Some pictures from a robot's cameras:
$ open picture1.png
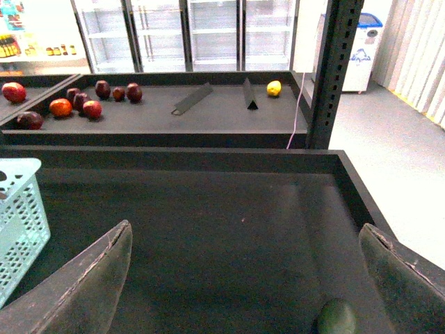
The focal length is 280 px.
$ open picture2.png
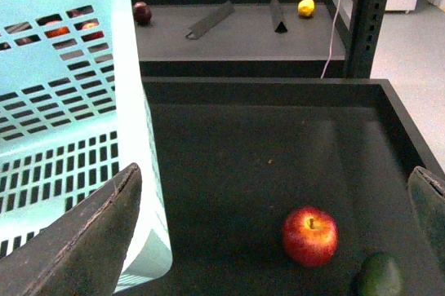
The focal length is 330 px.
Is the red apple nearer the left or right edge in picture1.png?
Left.
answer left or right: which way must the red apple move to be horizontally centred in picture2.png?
Left.
